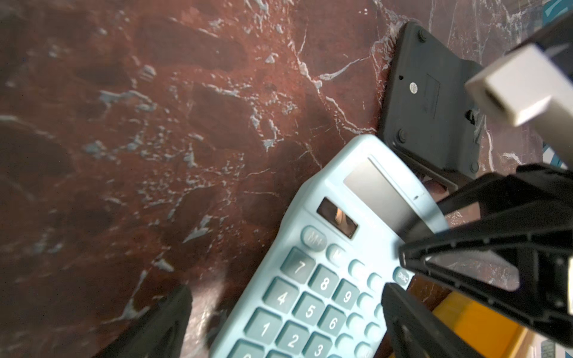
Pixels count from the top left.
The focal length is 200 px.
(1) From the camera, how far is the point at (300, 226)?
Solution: 10.8 cm
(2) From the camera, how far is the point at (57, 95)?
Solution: 8.0 cm
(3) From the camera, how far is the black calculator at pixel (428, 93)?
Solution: 18.1 cm
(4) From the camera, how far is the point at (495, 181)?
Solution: 14.4 cm
